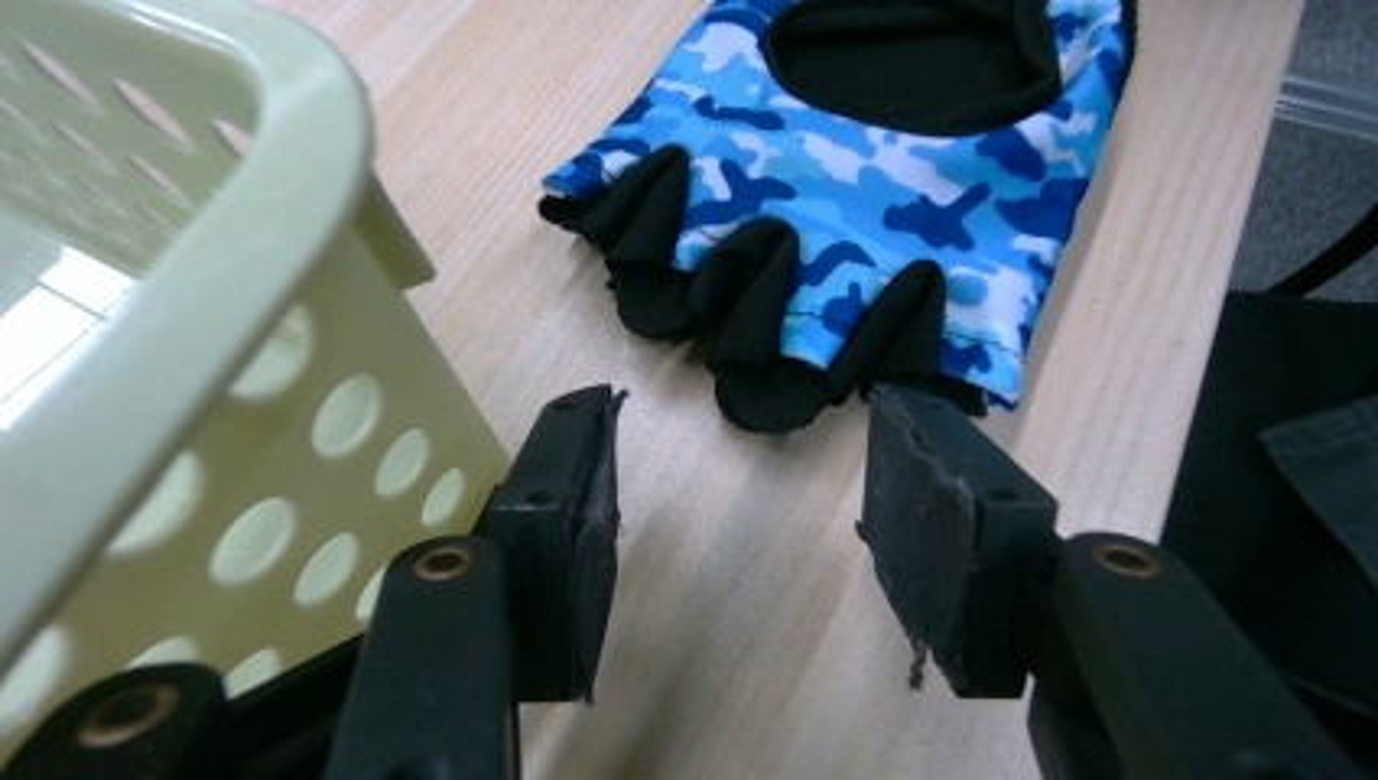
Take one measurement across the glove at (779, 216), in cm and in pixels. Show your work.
Physical span: about 9.4 cm
Endpoints: (544, 216), (1074, 216)
Span in the image = 1074 - 544 = 530 px
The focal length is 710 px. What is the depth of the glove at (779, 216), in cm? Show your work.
Distance = focal length * physical span / span in the image = 710 * 9.4 / 530 = 12.6 cm
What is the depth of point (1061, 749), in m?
0.06
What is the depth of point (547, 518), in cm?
6.8
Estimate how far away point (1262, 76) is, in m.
0.16
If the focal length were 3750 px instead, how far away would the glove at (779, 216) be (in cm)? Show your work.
Distance = focal length * physical span / span in the image = 3750 * 9.4 / 530 = 66.5 cm
